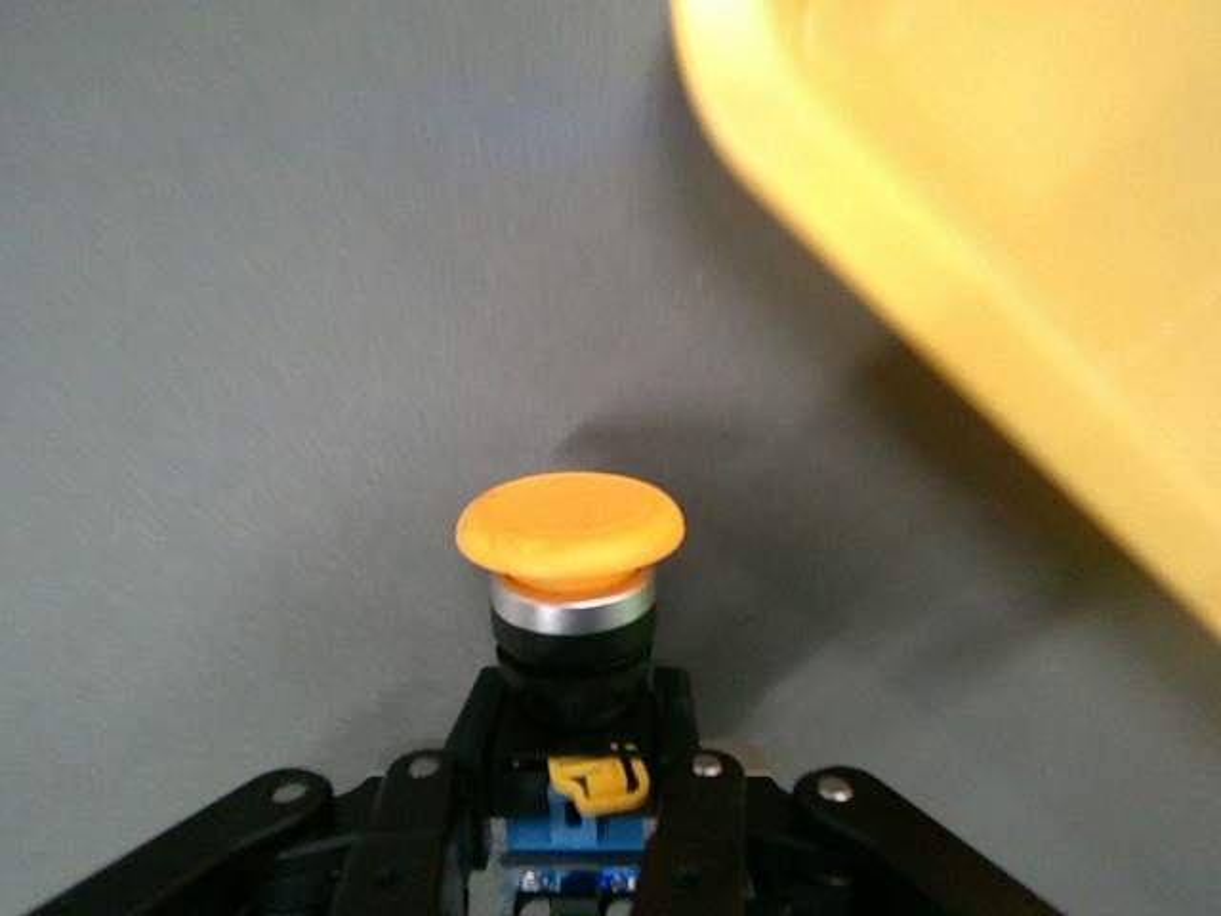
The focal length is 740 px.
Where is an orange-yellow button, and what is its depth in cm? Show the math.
Position in the image: (569, 533)
Edge pixels: (456, 534), (682, 534)
Size in pixels = 682 - 456 = 226 px
Actual size ~ 3.8 cm
Distance from the camera = focal length * actual size / size in pixels = 740 * 3.8 / 226 = 12.4 cm
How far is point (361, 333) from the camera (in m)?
0.148
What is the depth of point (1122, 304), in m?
0.142
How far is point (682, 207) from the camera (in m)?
0.141
